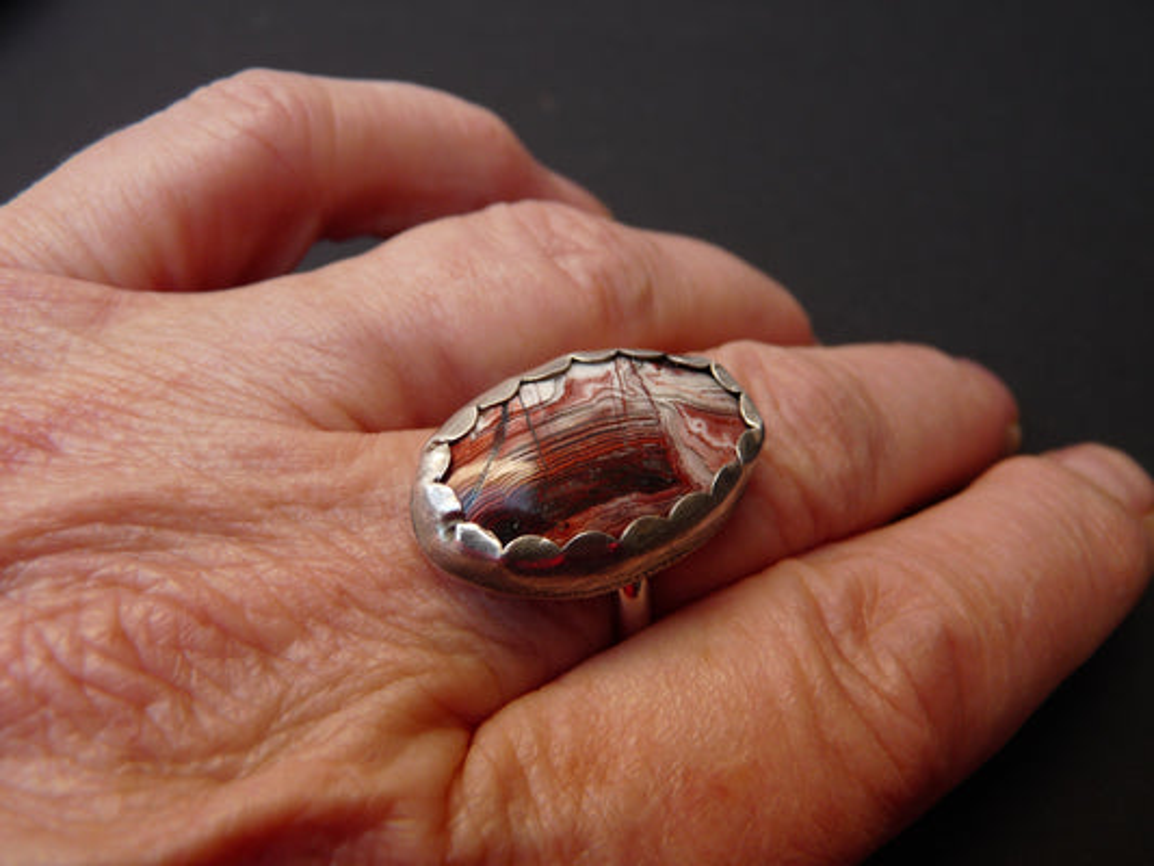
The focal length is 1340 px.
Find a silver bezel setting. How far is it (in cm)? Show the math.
Location: (585, 548)
Opposite edges: (416, 535), (750, 466)
Size in the image = sqrt((750 - 416)^2 + (535 - 466)^2) = 341 px
True size: about 2.8 cm
Depth = focal length * true size / size in the image = 1340 * 2.8 / 341 = 11.0 cm
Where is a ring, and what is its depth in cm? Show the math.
Location: (585, 475)
Opposite edges: (416, 531), (758, 418)
Size in the image = sqrt((758 - 416)^2 + (531 - 418)^2) = 360 px
True size: about 3.0 cm
Depth = focal length * true size / size in the image = 1340 * 3.0 / 360 = 11.2 cm
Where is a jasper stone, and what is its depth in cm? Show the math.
Location: (594, 449)
Opposite edges: (451, 488), (739, 408)
Size in the image = sqrt((739 - 451)^2 + (488 - 408)^2) = 299 px
True size: about 2.5 cm
Depth = focal length * true size / size in the image = 1340 * 2.5 / 299 = 11.2 cm
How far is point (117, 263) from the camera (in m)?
0.133
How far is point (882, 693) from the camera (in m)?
0.122
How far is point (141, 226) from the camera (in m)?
0.134
